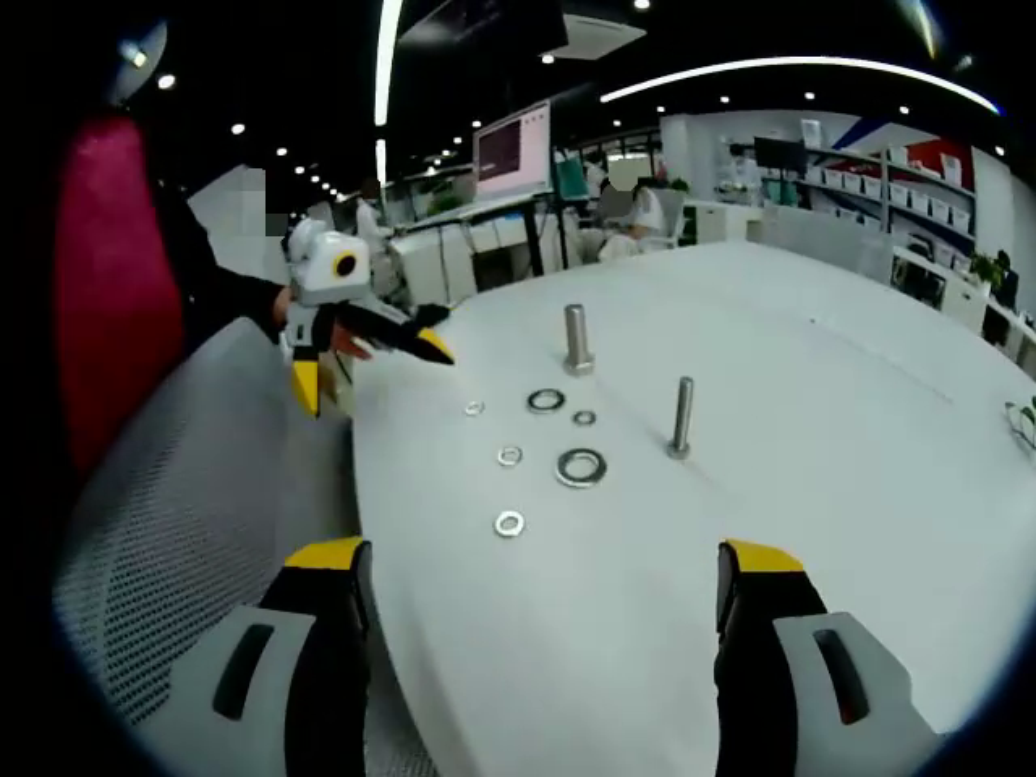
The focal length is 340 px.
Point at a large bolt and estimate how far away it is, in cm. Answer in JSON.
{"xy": [580, 360], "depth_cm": 33.1}
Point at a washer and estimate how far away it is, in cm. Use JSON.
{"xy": [580, 454], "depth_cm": 24.5}
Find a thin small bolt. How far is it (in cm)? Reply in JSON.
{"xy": [677, 449], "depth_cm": 22.6}
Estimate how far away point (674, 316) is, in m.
0.433
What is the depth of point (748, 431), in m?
0.231
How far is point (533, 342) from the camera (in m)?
0.416
